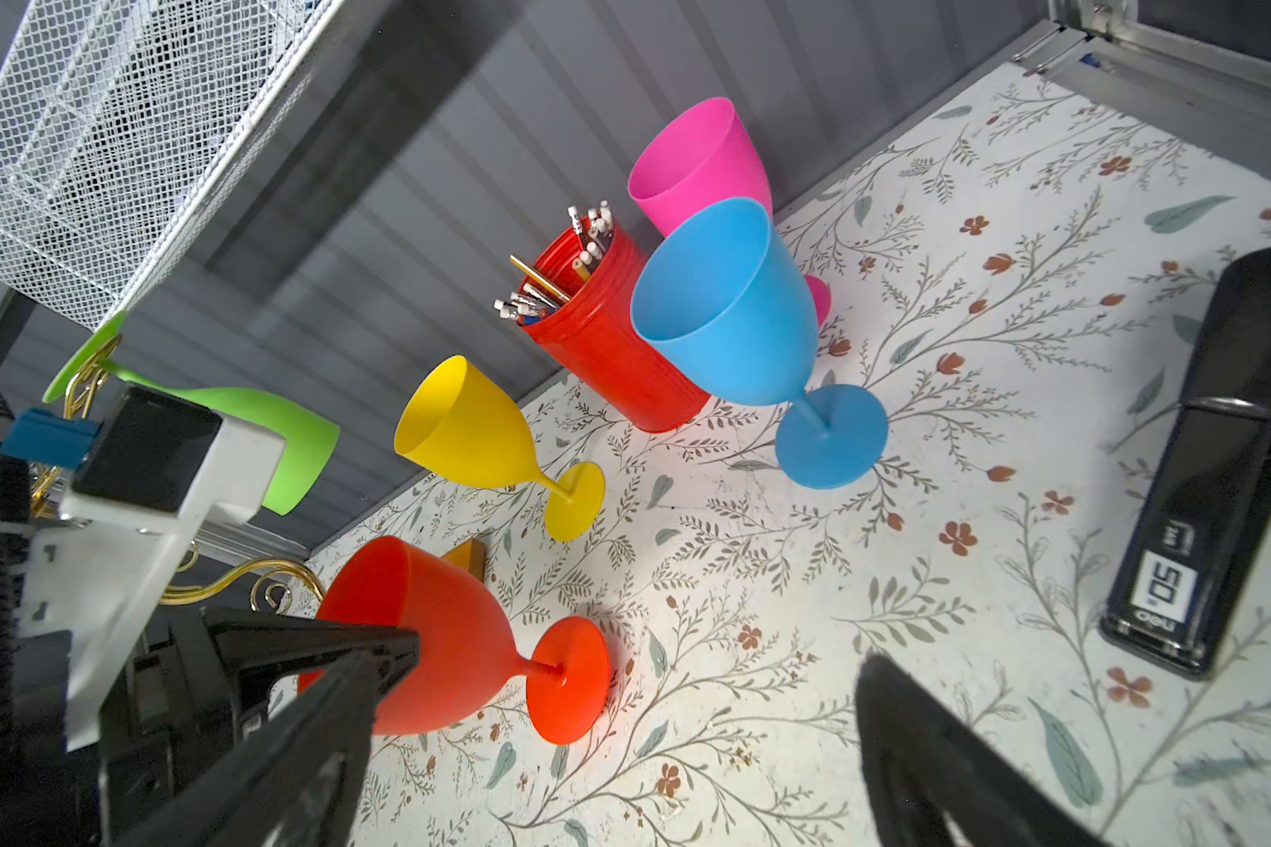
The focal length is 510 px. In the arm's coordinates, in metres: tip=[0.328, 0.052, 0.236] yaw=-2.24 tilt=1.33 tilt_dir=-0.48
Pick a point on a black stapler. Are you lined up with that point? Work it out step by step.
Black stapler: pixel (1165, 624)
Spot straight below the gripper: (929, 827)
Gap right in the image: about 0.109 m
Gap up in the image: about 0.043 m
Image right, in the arm's axes = (cos(yaw), sin(yaw)) = (cos(-2.24), sin(-2.24)) = (-0.620, -0.784)
Image up, in the arm's axes = (-sin(yaw), cos(yaw)) = (0.784, -0.620)
Move = gap right * image right + gap up * image up = 0.109 * (-0.620, -0.784) + 0.043 * (0.784, -0.620) = (-0.034, -0.112) m
Goal = tip + move = (0.328, 0.052) + (-0.034, -0.112) = (0.294, -0.060) m
Distance to move = sqrt((-0.034)^2 + (-0.112)^2) = 0.117 m
Lined up (within 0.02 m)? 0.117 >= 0.02, so no
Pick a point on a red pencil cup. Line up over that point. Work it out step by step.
Red pencil cup: pixel (589, 336)
Spot straight below the gripper: (929, 827)
Gap right in the image: about -0.092 m
Gap up in the image: about 0.260 m
Image right, in the arm's axes = (cos(yaw), sin(yaw)) = (cos(-2.24), sin(-2.24)) = (-0.620, -0.784)
Image up, in the arm's axes = (-sin(yaw), cos(yaw)) = (0.784, -0.620)
Move = gap right * image right + gap up * image up = -0.092 * (-0.620, -0.784) + 0.260 * (0.784, -0.620) = (0.261, -0.089) m
Goal = tip + move = (0.328, 0.052) + (0.261, -0.089) = (0.589, -0.037) m
Distance to move = sqrt(0.261^2 + (-0.089)^2) = 0.276 m
Lined up before the move (within 0.02 m)? 0.276 >= 0.02, so no
